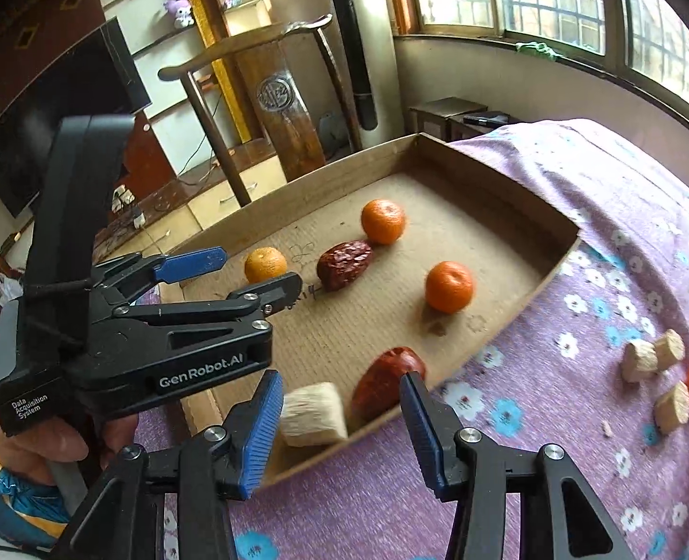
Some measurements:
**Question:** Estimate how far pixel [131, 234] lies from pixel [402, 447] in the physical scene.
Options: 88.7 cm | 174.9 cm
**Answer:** 174.9 cm

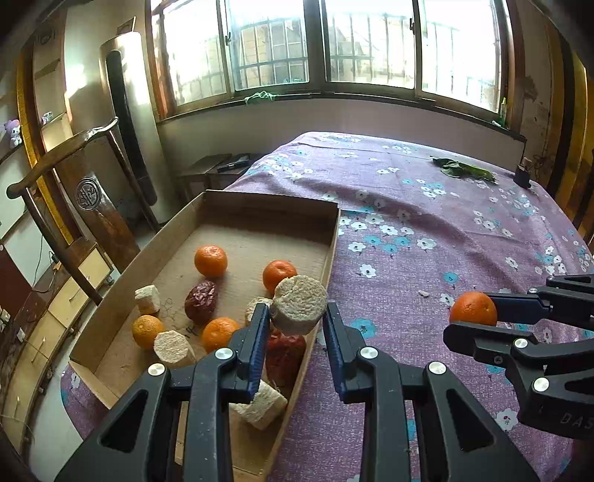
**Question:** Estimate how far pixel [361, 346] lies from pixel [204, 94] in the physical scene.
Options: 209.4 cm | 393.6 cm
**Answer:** 209.4 cm

